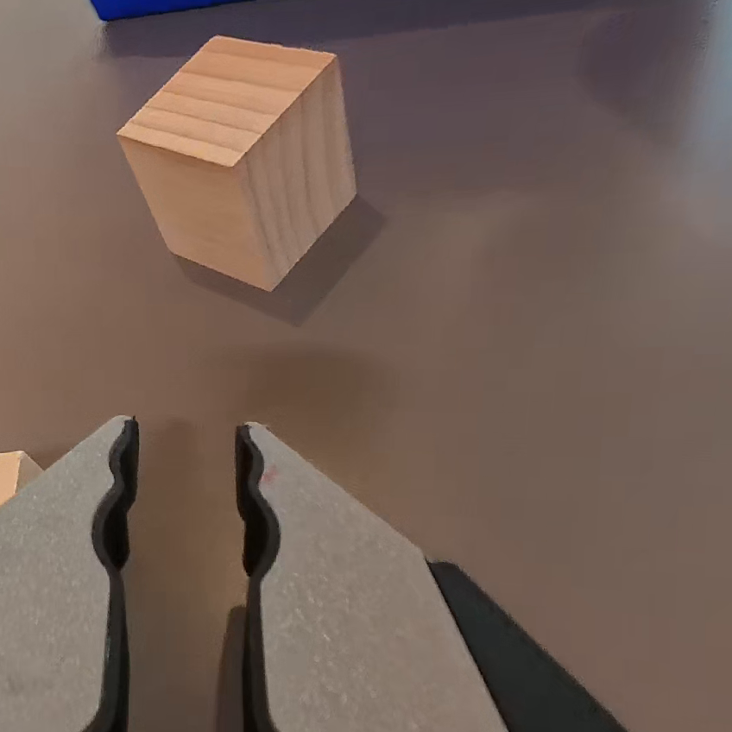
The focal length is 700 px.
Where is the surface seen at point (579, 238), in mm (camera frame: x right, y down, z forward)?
(58, -34, 240)

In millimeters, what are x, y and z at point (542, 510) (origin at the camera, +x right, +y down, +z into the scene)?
(41, 38, 185)

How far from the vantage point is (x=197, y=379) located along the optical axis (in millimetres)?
226

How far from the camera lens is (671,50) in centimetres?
28.6

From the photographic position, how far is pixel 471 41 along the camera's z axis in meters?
0.310

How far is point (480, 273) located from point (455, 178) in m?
0.045

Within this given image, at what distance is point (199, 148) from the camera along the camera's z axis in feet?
0.702

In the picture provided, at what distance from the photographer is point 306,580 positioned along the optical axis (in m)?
0.089

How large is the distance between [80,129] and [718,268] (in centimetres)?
26.3

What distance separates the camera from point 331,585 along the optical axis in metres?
0.089

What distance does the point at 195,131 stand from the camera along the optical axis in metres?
0.219

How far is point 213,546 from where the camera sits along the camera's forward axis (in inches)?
7.37

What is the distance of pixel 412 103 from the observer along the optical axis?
0.965 feet

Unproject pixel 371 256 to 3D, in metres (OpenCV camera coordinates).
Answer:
(-0.002, -0.034, 0.248)
